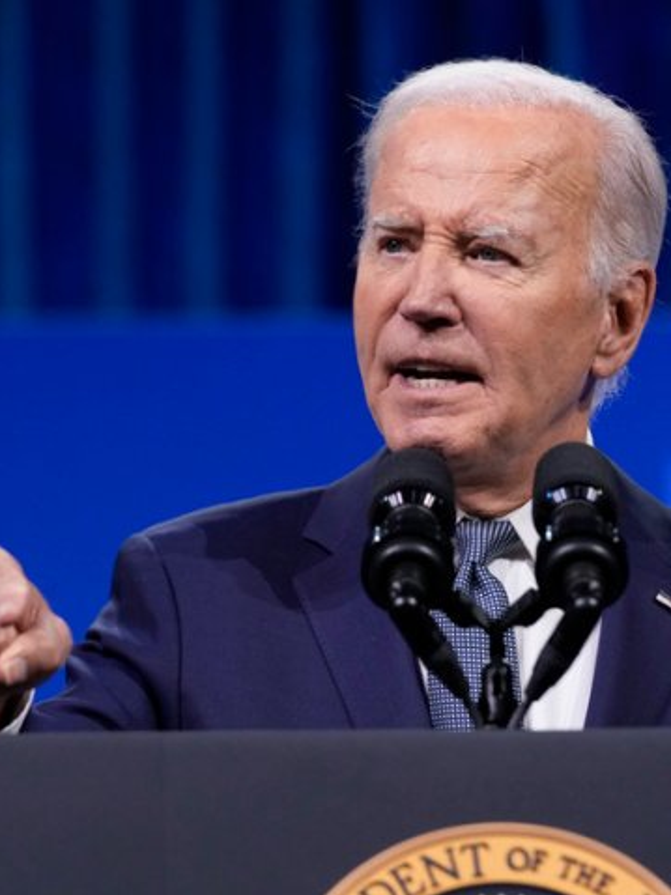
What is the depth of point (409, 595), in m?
6.191
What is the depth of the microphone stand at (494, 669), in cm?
618.5
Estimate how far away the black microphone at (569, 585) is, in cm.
619.8
